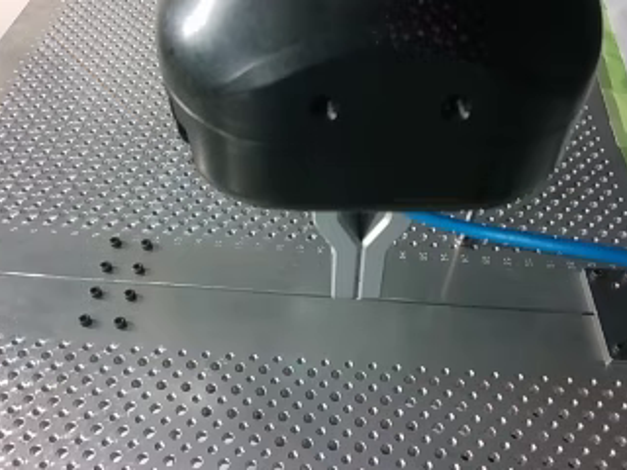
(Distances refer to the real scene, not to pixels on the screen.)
Input: How far is the spot at (128,73) from the spot at (153,414)?
Output: 47.6 centimeters
Input: Which has the larger distance to the camera, the spot at (428,333) or the spot at (132,24)?
Output: The spot at (132,24)
Input: Tell me how far into the scene the spot at (202,216) sits, measured from the camera.
Output: 60.3 centimeters
